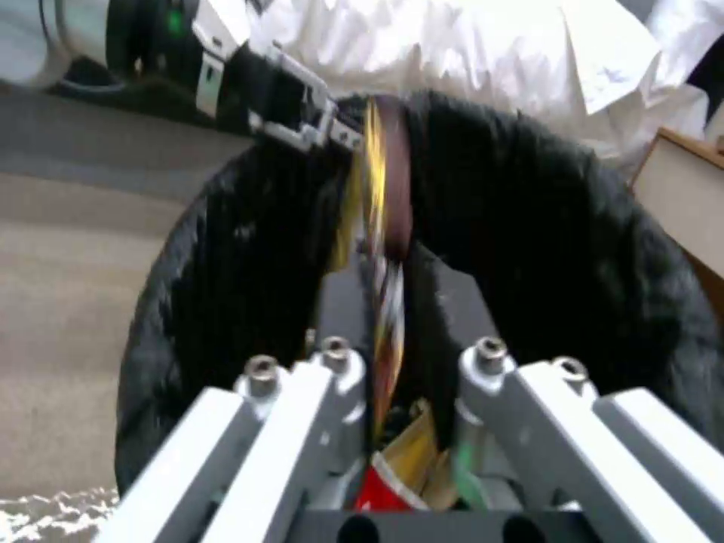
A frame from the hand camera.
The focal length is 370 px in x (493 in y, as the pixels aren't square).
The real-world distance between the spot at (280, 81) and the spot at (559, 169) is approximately 181 millimetres.
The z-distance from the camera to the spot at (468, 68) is 812 millimetres.
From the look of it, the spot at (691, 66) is 1036 millimetres from the camera.
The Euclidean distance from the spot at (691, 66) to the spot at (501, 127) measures 1195 millimetres.
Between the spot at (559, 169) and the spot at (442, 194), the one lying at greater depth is the spot at (442, 194).
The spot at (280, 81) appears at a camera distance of 239 millimetres.
